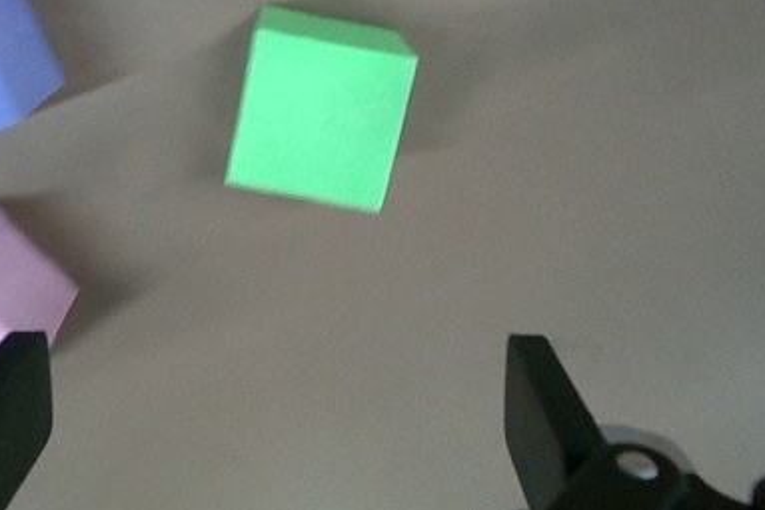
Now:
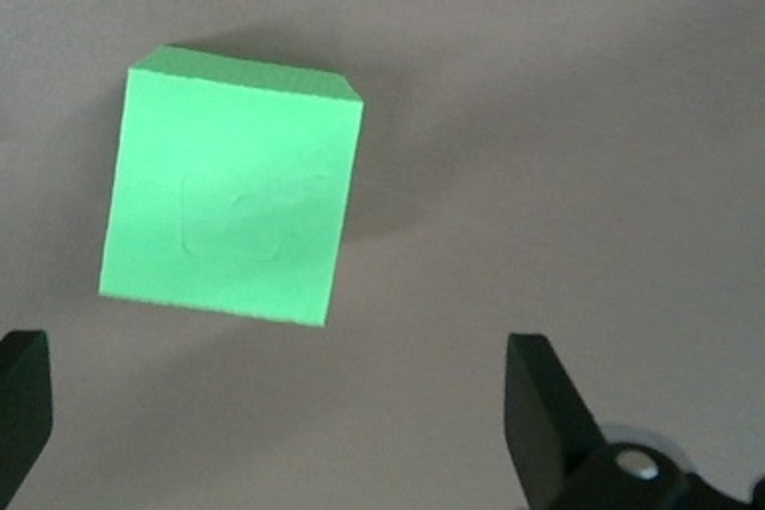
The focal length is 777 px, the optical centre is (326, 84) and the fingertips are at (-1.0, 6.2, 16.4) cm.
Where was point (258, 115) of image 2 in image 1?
[344, 65]
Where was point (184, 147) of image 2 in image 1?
[292, 84]
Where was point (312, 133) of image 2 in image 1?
[380, 78]
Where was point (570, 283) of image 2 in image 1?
[559, 195]
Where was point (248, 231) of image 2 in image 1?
[331, 144]
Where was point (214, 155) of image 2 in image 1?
[312, 91]
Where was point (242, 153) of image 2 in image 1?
[332, 90]
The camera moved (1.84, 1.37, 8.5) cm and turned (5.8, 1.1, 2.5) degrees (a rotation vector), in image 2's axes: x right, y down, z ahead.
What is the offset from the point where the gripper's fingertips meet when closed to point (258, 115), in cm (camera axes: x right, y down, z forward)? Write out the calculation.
In image 1: (344, 65)
Lens distortion: small
Without the rotation = (344, 65) rotated by (-5.8, -1.1, -2.5) degrees = (330, 143)
Disparity in x = 330 - 258 = 72 px
Pixels from centre = 330 - 326 = 4 px
Depth = (focal length · move right - pixels from centre · move ahead) / disparity = (777 · 1.84 - 4 · 8.5) / 72 = (1429.68 - 34) / 72 = 1395.68 / 72 = 19.4 cm
Right of the camera = (x - centre x) · depth / focal length = (258 - 326) · 19.4 / 777 = -1.7 cm
Down from the camera = (y - centre y) · depth / focal length = (115 - 84) · 19.4 / 777 = 0.8 cm
From the fingertips = (right, down, depth) - fingertips = (-1.7, 0.8, 19.4) - (-1.0, 6.2, 16.4) = (-0.7, -5.4, 3.0) cm
Between the fingers? no
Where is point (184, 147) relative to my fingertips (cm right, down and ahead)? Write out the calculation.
In image 1: (292, 84)
Lens distortion: small
Without the rotation = (292, 84) rotated by (-5.8, -1.1, -2.5) degrees = (279, 165)
Disparity in x = 279 - 184 = 95 px
Pixels from centre = 279 - 326 = -47 px
Depth = (focal length · move right - pixels from centre · move ahead) / disparity = (777 · 1.84 - (-47) · 8.5) / 95 = (1429.68 - (-399.5)) / 95 = 1829.18 / 95 = 19.3 cm
Right of the camera = (x - centre x) · depth / focal length = (184 - 326) · 19.3 / 777 = -3.5 cm
Down from the camera = (y - centre y) · depth / focal length = (147 - 84) · 19.3 / 777 = 1.6 cm
From the fingertips = (right, down, depth) - fingertips = (-3.5, 1.6, 19.3) - (-1.0, 6.2, 16.4) = (-2.5, -4.6, 2.9) cm
Between the fingers? no
